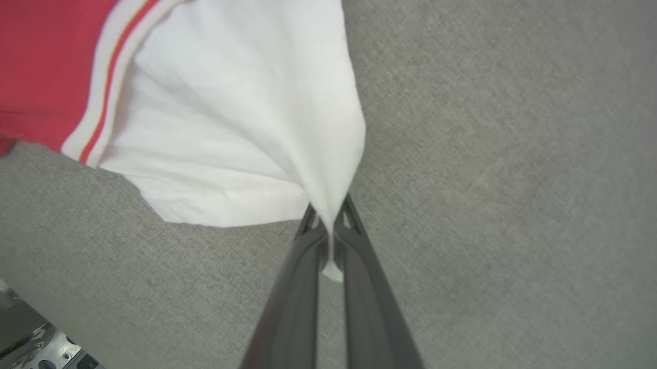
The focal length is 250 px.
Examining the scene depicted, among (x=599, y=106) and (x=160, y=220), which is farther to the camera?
(x=599, y=106)

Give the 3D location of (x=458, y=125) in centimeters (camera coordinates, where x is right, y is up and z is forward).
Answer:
(7.5, 3.2, 14.1)

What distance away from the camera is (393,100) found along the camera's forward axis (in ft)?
0.45

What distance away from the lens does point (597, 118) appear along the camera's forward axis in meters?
0.16

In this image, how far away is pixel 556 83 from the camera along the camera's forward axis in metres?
0.15

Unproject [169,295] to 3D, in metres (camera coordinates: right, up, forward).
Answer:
(-0.091, -0.066, 0.140)

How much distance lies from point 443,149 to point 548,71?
8.8 cm

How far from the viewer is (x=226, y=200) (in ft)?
0.41

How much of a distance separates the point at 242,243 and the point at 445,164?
0.12m

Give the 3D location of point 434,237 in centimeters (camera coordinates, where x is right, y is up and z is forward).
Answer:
(6.3, -3.2, 14.5)

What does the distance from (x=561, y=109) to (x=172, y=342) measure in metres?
0.28

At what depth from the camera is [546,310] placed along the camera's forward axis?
0.16 meters

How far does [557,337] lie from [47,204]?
13.10 inches

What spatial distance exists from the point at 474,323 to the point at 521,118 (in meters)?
0.13

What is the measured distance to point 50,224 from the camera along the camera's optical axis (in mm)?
134

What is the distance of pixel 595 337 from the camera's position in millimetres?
168

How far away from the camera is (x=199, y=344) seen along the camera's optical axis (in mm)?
144

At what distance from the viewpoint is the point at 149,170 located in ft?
0.40

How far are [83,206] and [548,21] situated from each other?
0.30 meters
